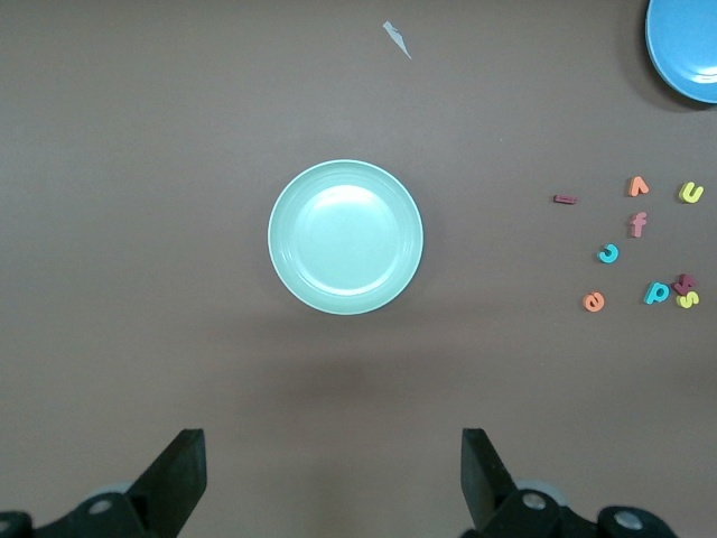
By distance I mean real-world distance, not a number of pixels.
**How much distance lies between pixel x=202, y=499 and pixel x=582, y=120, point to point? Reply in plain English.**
The segment joining pixel x=202, y=499 and pixel x=582, y=120 has a length of 742 mm.

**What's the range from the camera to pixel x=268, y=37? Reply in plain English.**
Pixel x=268, y=37 appears at a camera distance of 542 mm.

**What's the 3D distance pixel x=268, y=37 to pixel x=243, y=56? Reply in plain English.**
The estimated distance from pixel x=243, y=56 to pixel x=268, y=37 is 39 mm.

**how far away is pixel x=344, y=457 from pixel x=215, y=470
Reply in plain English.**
The real-world distance between pixel x=215, y=470 and pixel x=344, y=457 is approximately 187 mm.

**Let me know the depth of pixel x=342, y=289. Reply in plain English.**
Along the camera's viewing axis, pixel x=342, y=289 is 579 mm out.

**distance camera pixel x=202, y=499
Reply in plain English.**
Seen from the camera, pixel x=202, y=499 lies at a depth of 627 mm.

